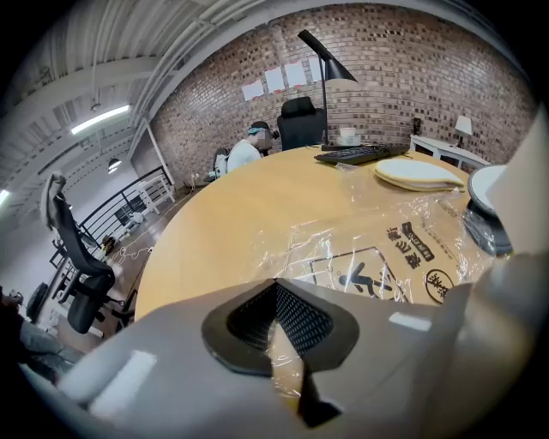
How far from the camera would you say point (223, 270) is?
0.137 meters

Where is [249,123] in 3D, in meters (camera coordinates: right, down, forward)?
(-0.358, -1.408, 1.660)

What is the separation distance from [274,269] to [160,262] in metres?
0.191

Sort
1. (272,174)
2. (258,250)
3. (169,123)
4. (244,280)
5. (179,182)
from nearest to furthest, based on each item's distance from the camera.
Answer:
1. (244,280)
2. (258,250)
3. (272,174)
4. (169,123)
5. (179,182)

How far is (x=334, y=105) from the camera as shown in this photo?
3.641 feet

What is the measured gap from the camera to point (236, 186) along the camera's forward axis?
351 mm

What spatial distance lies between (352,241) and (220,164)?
1196 millimetres

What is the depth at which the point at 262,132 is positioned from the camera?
3.404 feet

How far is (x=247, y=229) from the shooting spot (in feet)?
0.617

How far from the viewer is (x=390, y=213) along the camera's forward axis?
0.140m

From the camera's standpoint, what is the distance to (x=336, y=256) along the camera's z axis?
0.388 feet

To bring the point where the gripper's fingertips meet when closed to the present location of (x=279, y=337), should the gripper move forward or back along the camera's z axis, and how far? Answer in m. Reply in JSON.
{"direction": "back", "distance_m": 0.021}

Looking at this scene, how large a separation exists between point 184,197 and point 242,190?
3.349m

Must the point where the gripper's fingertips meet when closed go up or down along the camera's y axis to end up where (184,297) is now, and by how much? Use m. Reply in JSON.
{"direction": "down", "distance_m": 0.036}

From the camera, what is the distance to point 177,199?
291.5 cm

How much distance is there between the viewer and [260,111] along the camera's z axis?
1.480 m

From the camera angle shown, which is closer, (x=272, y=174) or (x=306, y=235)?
(x=306, y=235)

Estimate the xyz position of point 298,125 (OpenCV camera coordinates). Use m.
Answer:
(0.247, -0.926, 1.117)

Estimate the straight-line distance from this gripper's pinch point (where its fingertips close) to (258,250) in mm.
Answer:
50

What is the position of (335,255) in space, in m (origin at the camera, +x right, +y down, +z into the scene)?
(0.063, 0.038, 0.119)

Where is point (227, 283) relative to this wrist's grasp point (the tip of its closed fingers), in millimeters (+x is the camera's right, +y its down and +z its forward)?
(-56, 15, 13)

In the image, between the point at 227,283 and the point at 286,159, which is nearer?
the point at 227,283

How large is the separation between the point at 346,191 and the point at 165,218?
10.039ft

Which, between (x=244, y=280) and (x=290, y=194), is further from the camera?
(x=290, y=194)

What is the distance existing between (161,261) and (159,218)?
122.89 inches

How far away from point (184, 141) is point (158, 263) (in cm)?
342.7

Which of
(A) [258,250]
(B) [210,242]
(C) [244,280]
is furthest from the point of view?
(B) [210,242]
